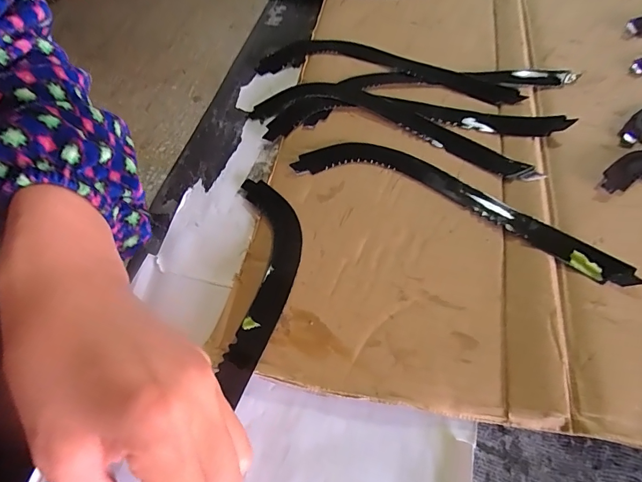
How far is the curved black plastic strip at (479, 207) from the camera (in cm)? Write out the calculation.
Opposite edges: (300, 154), (641, 283)
Real size ≈ 24.6 cm
Size in pixels = √((641 − 300)² + (283 − 154)²) = 365 px
Focal length ≈ 410 px
Depth = focal length × real size ÷ size in pixels = 410 × 24.6 ÷ 365 = 27.6 cm
